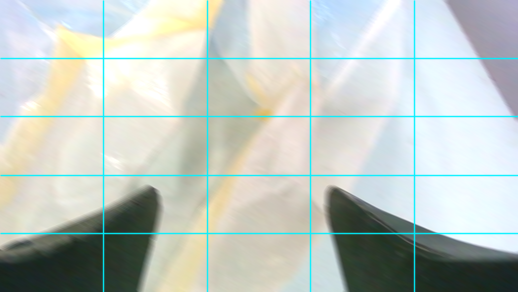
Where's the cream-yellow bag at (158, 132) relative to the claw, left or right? Hmm, left.
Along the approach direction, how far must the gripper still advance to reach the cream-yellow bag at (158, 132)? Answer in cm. About 7.9cm, forward only.
